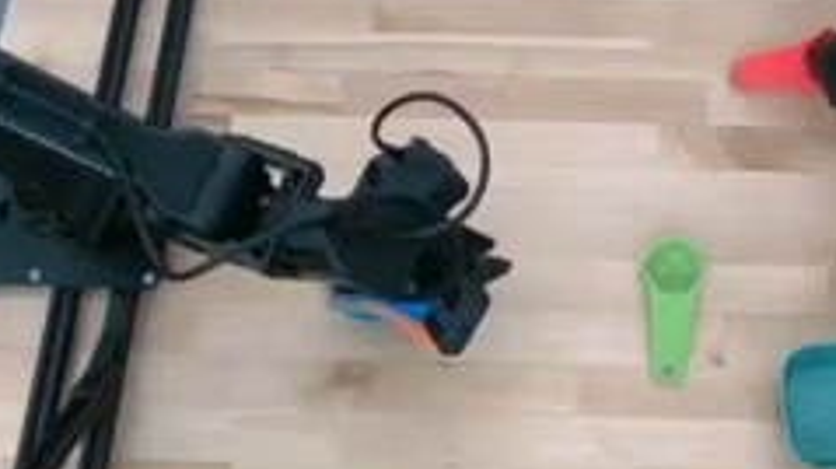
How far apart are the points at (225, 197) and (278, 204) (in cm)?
3.4
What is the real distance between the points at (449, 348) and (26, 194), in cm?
37.9
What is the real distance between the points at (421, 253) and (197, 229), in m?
0.170
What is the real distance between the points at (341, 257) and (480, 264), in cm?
17.6
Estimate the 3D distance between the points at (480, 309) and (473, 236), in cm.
12.2
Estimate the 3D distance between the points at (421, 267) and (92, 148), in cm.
24.7
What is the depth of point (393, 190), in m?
0.818
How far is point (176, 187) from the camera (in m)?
0.718
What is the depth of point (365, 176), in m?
0.898
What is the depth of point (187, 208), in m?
0.717
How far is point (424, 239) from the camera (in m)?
0.814
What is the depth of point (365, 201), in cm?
71.6
